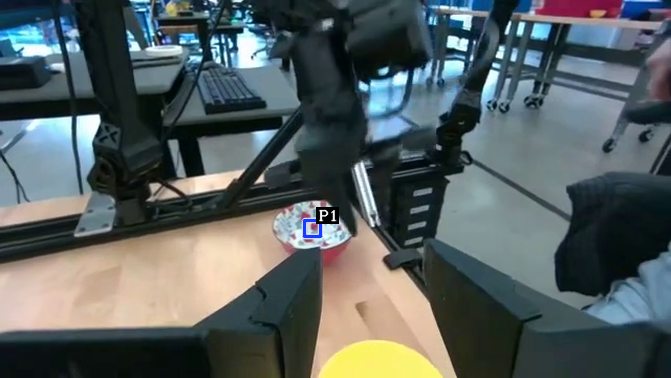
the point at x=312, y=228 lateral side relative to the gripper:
Left
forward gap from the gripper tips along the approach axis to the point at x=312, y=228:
37.9 cm
